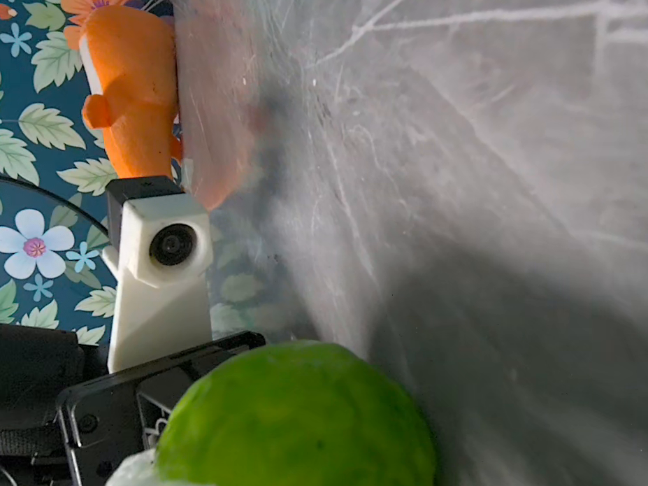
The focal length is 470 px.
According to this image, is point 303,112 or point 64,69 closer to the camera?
point 303,112

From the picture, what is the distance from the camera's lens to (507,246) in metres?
0.104

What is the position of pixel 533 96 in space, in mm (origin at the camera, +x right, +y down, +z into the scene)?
(42, -27, 96)

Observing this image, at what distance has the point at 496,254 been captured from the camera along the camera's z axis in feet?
0.350

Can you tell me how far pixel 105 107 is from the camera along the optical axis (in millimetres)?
504

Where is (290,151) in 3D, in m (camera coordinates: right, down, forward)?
(-0.015, -0.039, 0.222)

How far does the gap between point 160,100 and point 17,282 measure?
0.309 m

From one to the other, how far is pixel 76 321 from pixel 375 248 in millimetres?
639

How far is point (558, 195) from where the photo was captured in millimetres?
91

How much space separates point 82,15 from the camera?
1.873ft

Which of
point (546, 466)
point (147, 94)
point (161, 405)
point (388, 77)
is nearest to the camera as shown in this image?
point (546, 466)

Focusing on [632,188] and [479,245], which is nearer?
[632,188]

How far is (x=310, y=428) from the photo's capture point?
102mm

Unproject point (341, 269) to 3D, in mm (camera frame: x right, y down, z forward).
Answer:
(7, 10, 180)

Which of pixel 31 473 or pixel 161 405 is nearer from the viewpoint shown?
pixel 161 405

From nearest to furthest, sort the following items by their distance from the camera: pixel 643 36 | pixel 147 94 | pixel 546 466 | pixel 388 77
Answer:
pixel 643 36 → pixel 546 466 → pixel 388 77 → pixel 147 94

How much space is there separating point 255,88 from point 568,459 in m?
0.230

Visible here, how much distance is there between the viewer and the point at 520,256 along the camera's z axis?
10.0 centimetres

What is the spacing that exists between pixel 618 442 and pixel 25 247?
27.15 inches

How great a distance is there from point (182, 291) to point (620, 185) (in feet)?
0.616

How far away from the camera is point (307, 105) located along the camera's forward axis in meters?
0.201

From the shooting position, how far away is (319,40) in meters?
0.186

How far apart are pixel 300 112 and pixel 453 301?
0.117m
